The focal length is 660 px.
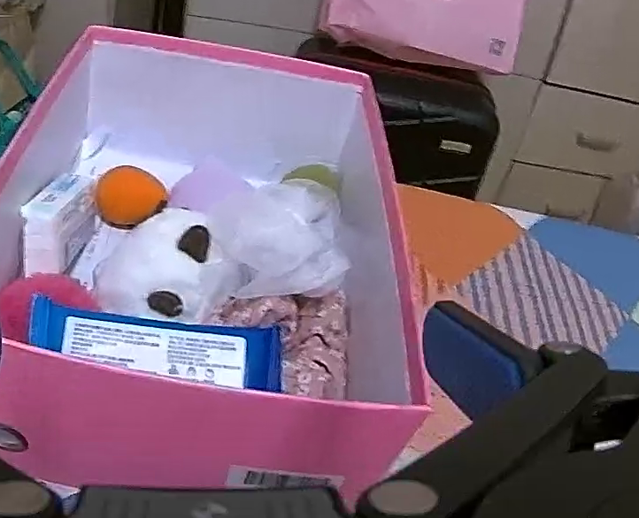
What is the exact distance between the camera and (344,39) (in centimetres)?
101.7

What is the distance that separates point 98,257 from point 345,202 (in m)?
0.17

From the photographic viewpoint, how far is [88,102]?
1.519 feet

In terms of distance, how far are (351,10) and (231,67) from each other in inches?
23.33

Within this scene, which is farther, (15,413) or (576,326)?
(576,326)

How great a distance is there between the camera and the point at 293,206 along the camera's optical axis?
1.146 feet

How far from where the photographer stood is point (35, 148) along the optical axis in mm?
348

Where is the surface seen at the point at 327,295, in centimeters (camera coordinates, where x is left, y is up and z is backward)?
(-0.5, -2.2, -39.4)

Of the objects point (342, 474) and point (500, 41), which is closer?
point (342, 474)

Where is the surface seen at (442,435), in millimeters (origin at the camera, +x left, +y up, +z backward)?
(-74, -105, -377)

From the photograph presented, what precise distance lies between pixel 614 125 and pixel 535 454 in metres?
1.40

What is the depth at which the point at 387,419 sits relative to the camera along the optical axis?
0.25 metres

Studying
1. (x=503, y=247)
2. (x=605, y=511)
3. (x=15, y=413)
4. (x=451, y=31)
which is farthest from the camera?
(x=451, y=31)

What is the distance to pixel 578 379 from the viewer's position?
9.3 centimetres

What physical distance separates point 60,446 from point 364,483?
0.14m

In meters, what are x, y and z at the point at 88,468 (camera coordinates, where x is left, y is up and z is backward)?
(0.101, -0.100, -0.281)

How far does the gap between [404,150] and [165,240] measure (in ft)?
2.46

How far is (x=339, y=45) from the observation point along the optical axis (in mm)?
1062

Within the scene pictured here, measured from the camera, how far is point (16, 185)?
326 mm

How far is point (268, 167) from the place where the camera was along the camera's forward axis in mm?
507

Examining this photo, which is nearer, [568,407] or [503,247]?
[568,407]

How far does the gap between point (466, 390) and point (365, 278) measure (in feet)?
0.84

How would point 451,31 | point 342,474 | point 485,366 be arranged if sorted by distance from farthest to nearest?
point 451,31 > point 342,474 > point 485,366
